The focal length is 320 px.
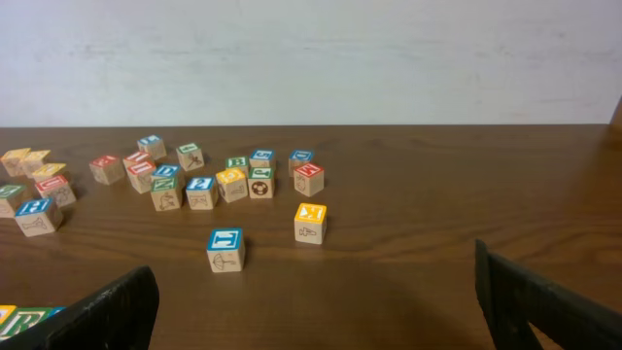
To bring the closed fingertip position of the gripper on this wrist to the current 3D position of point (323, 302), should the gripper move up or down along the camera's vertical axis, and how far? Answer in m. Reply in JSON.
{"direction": "down", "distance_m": 0.080}

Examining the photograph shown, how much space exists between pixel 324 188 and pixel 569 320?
37.1 cm

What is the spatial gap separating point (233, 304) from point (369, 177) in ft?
0.842

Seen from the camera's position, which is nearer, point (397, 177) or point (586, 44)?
point (397, 177)

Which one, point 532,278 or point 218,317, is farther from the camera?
point 218,317

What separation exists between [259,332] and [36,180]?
0.384 meters

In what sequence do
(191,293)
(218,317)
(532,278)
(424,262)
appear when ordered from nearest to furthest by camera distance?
1. (532,278)
2. (218,317)
3. (191,293)
4. (424,262)

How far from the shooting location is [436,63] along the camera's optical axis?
539 millimetres

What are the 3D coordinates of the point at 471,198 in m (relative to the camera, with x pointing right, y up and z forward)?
(0.211, -0.032, 0.404)

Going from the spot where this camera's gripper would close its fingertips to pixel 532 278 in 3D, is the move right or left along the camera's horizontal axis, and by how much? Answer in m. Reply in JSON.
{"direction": "right", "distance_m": 0.053}

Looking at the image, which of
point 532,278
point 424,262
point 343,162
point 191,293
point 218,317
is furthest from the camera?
point 343,162

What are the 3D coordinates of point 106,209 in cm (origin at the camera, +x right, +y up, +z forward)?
(-25.7, -4.6, 39.9)

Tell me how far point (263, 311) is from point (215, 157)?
0.977ft

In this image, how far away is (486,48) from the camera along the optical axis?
52.1 cm

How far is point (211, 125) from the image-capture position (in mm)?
620

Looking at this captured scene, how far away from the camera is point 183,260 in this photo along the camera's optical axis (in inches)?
12.81

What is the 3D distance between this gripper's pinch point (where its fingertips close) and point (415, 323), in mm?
209

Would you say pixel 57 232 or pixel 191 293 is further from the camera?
pixel 57 232

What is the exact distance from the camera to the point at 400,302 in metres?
0.277

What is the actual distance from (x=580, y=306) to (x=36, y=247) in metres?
0.454

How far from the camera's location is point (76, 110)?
2.016ft

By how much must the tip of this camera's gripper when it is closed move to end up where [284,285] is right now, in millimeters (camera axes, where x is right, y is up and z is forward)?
(-22, -70, 201)

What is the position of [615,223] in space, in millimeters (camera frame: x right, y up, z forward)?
(354, -57, 359)

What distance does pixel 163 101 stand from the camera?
0.596 meters

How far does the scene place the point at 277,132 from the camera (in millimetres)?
589

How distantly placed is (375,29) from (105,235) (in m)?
0.486

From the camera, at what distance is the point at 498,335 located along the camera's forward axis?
0.278ft
